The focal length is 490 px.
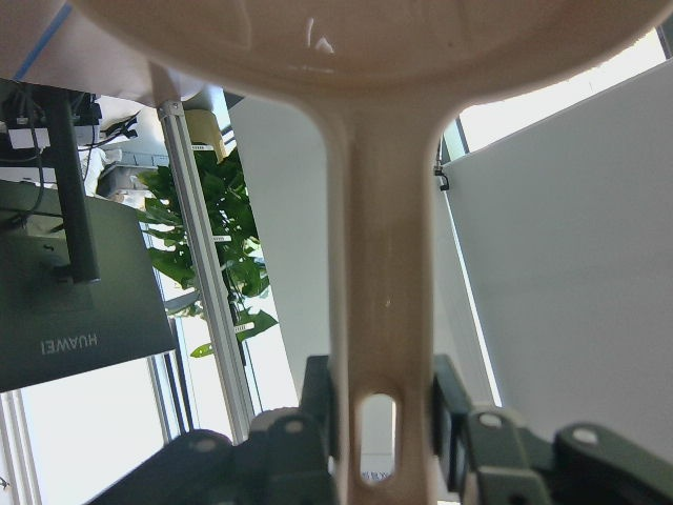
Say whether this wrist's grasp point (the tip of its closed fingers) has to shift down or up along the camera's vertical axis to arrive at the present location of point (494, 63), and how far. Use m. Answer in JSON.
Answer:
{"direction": "up", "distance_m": 0.099}

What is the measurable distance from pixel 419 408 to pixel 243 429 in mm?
701

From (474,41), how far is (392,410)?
12.2 centimetres

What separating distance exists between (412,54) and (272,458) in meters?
0.13

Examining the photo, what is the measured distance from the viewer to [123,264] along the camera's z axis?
901mm

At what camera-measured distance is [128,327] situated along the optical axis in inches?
33.10

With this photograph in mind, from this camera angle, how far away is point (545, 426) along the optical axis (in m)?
1.52

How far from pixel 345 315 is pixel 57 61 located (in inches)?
26.07

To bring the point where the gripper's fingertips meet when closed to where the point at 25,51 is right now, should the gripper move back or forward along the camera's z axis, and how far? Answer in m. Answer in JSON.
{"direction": "forward", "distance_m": 0.434}

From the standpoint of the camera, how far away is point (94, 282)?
2.544 ft

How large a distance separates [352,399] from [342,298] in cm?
3.0

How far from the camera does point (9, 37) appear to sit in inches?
22.12

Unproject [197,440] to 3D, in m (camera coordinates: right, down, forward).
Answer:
(-0.030, 0.039, 0.101)

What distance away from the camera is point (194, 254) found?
805 millimetres

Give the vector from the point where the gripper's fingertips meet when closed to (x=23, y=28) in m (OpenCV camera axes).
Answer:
(-0.376, -0.291, 0.395)

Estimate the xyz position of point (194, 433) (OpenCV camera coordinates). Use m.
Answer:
(-0.032, 0.038, 0.103)

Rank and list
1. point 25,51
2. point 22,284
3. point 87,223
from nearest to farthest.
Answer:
1. point 25,51
2. point 22,284
3. point 87,223

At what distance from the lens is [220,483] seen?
10.0 centimetres

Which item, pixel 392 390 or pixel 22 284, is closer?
pixel 392 390

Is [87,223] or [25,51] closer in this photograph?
[25,51]

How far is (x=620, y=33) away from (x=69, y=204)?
811 millimetres

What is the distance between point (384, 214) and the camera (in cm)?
14.5

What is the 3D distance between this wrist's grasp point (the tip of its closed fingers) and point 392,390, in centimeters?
1.5

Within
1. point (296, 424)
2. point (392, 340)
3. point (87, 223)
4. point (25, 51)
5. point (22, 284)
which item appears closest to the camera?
point (296, 424)

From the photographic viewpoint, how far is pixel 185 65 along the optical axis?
14.6 centimetres

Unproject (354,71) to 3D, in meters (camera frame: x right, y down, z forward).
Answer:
(0.003, -0.059, 0.161)

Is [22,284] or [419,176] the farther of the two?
[22,284]
